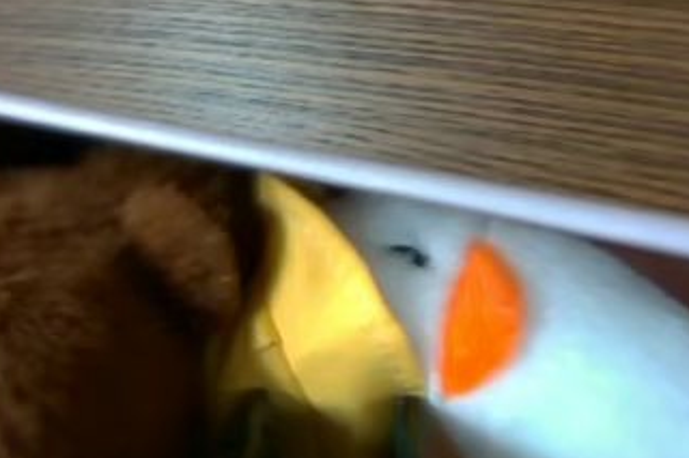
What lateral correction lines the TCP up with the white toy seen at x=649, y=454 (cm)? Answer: Right 3.2 centimetres.
